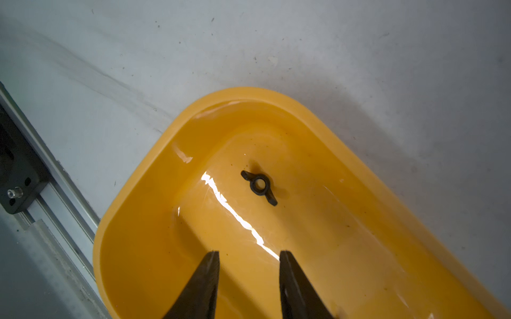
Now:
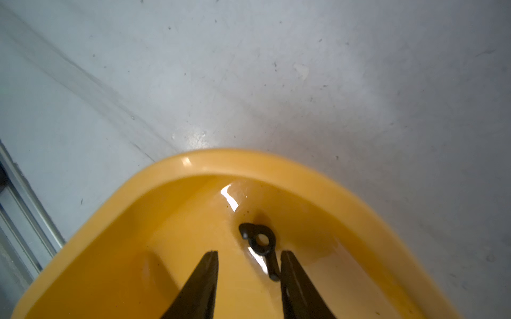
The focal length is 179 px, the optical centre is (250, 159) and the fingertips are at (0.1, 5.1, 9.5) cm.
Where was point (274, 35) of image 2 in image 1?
[253, 39]
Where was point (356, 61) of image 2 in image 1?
[308, 49]
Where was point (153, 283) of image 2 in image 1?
[178, 239]
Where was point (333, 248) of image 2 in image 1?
[312, 183]
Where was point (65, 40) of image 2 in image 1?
[100, 59]
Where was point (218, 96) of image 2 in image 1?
[218, 84]
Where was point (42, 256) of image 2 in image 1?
[80, 238]
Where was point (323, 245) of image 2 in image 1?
[304, 182]
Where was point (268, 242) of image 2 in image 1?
[265, 185]
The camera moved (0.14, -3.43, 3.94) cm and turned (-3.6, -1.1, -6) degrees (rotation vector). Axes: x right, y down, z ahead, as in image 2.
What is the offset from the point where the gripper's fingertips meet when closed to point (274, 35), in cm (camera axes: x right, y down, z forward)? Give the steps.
Same point in image 1: (253, 39)
Lens distortion: small, but non-square pixels can throw off triangulation
Depth by eye ≈ 9.3 cm
Right of the camera ≈ 1.3 cm
Down from the camera ≈ -6.0 cm
Offset = (right, down, depth) - fingertips = (1.3, -6.0, 9.3) - (0.1, 5.1, 9.5) = (1.2, -11.1, -0.2) cm
Is that point where the fingertips would close? no
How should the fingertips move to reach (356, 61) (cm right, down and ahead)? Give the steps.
Same point in image 1: (308, 49)
Lens distortion: small
Without the rotation = (308, 49) rotated by (3.6, 1.1, 6) degrees = (327, 39)
Disparity in x = 327 - 356 = -29 px
Pixels from centre = 327 - 250 = 77 px
Depth = (focal length * move right - pixels from centre * move ahead) / disparity = (179 * 0.14 - 77 * 3.94) / (-29) = (25.06 - 303.38) / (-29) = -278.32 / (-29) = 9.6 cm
Right of the camera ≈ 5.7 cm
Down from the camera ≈ -4.9 cm
Offset = (right, down, depth) - fingertips = (5.7, -4.9, 9.6) - (0.1, 5.1, 9.5) = (5.6, -10.0, 0.1) cm
Is that point where the fingertips would close? no
